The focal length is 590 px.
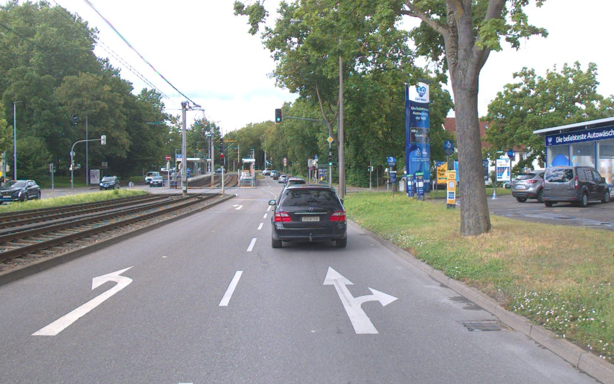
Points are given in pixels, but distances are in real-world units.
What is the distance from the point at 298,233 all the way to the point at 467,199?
3.73 meters

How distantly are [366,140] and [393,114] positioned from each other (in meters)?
2.86

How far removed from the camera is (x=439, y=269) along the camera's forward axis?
9.83 m

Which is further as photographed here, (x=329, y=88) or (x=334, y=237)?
(x=329, y=88)

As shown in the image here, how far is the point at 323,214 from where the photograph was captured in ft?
42.5

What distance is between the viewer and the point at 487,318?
688 cm

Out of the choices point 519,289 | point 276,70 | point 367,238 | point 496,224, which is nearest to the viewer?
point 519,289

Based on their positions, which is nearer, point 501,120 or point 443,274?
point 443,274

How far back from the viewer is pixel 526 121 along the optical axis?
45.0m

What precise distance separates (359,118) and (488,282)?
39706 millimetres

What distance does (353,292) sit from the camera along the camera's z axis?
8.58 m

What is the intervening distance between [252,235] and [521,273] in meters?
9.92

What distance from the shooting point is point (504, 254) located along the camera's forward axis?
10.4 meters

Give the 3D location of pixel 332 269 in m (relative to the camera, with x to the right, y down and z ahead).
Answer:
(0.46, 1.32, 10.65)

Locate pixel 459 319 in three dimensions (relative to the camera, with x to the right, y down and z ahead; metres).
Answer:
(1.75, 1.40, 6.79)

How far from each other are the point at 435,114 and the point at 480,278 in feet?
121

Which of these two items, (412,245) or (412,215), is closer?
(412,245)

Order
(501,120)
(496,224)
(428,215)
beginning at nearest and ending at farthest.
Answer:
(496,224) < (428,215) < (501,120)

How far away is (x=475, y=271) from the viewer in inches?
350

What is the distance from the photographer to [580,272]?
7836 mm

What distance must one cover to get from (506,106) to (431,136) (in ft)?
32.2

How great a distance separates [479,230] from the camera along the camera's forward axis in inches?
496

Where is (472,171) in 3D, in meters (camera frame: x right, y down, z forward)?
(3.56, -0.43, 12.69)
